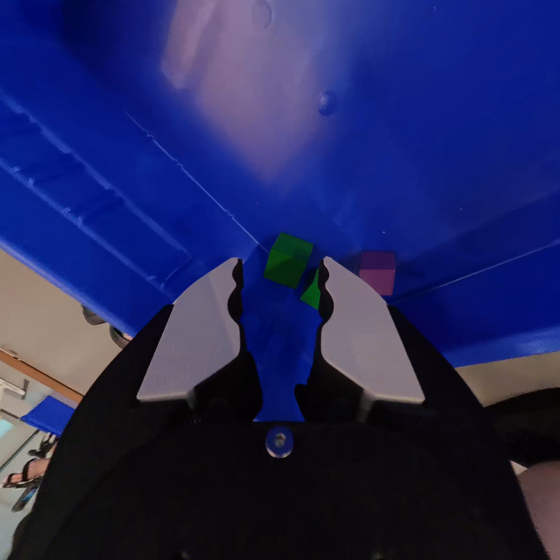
[request] How far is the spot at (165, 75) beyond the spot at (158, 354) as seen from the camera?
1: 5.8 centimeters
2: 8.1 centimeters
[reply] 1
[request] So how far away from us is the blue bin seen at (121, 212) in this picture?
1: 8.7 centimeters
2: 4.1 centimeters
3: 12.7 centimeters
4: 5.9 centimeters
[reply] 3
[request] Say the depth of the spot at (516, 55).
1: 8.9 centimeters
2: 18.0 centimeters
[reply] 1
